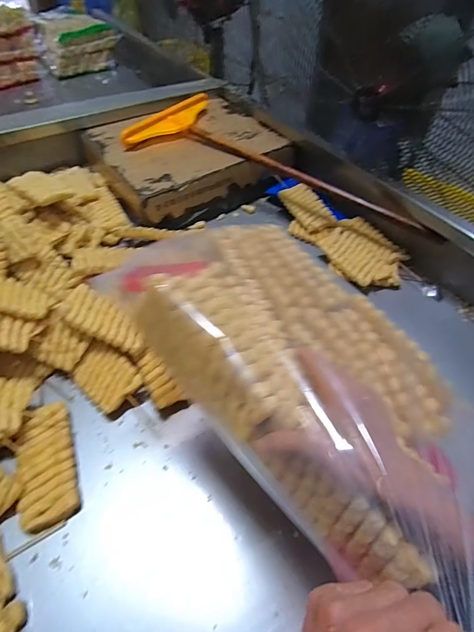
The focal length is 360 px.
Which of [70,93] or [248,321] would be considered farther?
[70,93]

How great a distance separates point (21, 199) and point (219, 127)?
0.525m

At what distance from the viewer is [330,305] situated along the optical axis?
419mm

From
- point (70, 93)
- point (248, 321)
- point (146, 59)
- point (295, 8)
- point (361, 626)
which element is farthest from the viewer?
point (70, 93)

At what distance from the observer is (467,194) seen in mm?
682

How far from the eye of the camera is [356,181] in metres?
0.790

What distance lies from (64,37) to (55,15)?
1.407 ft

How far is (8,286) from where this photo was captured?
571mm

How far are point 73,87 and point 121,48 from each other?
0.880ft

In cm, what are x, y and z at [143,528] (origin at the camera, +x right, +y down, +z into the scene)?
(-11.8, 26.7, 45.1)

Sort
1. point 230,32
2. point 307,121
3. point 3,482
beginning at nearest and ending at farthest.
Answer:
point 3,482
point 307,121
point 230,32

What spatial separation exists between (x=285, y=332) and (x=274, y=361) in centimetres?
6.9

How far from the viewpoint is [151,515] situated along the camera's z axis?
18.15 inches

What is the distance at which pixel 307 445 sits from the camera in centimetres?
29.1

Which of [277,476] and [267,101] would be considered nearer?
[277,476]

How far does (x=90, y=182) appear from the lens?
0.880 meters

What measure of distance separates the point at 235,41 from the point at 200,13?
0.435ft

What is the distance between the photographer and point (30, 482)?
0.461m

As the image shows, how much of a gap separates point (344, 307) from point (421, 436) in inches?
6.05

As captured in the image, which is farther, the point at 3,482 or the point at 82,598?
the point at 3,482

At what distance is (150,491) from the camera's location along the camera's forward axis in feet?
1.575

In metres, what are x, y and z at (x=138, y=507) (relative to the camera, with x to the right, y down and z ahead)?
(-0.128, 0.249, 0.467)

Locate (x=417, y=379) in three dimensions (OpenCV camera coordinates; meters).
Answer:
(0.183, 0.064, 0.363)
